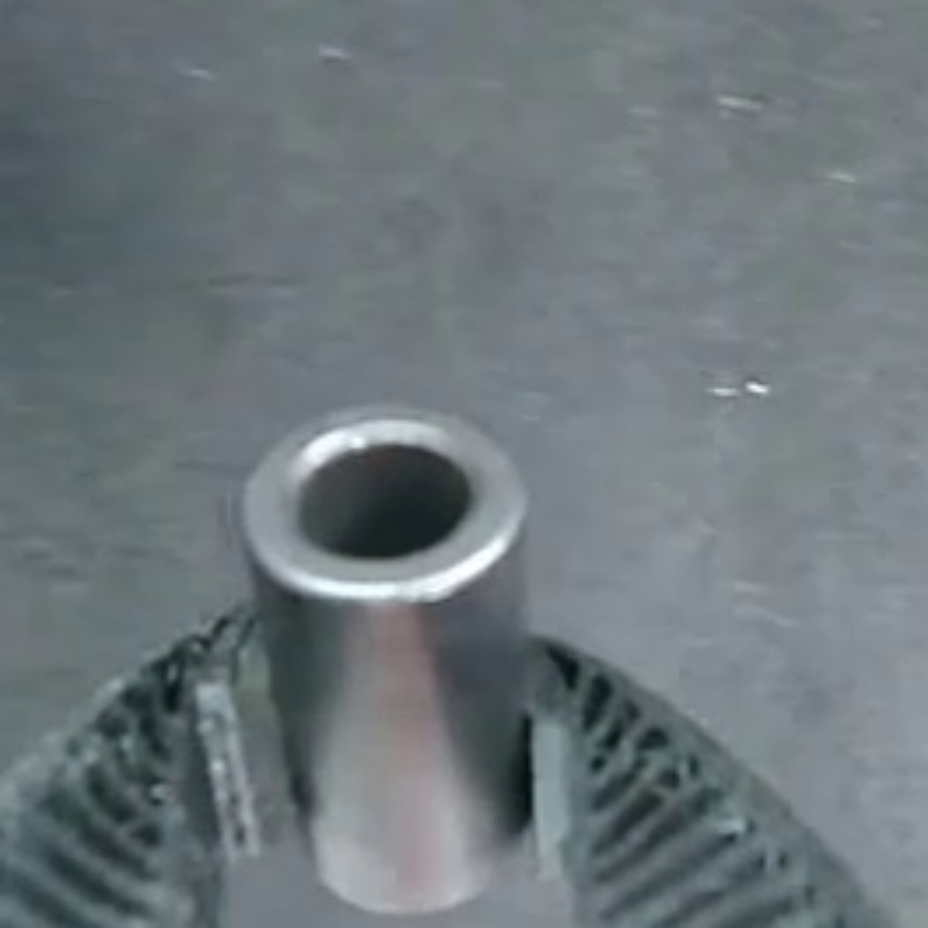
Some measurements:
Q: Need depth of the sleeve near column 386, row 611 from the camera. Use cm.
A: It's about 10.1 centimetres away.
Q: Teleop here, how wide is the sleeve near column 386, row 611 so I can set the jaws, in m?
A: Around 0.018 metres across.
